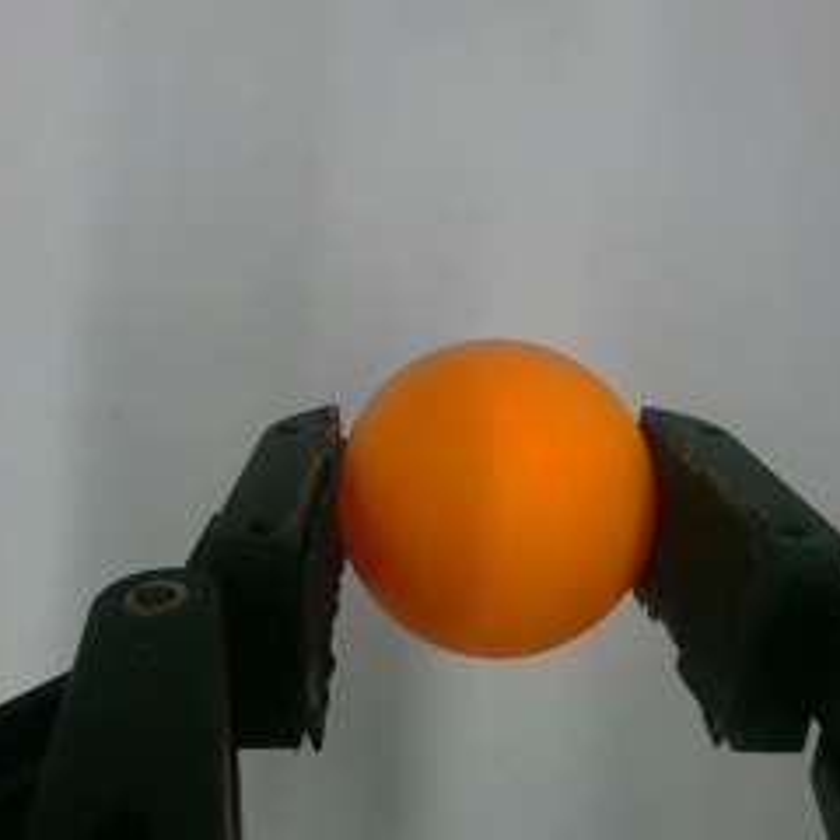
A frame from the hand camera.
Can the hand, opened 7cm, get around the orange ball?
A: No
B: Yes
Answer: B
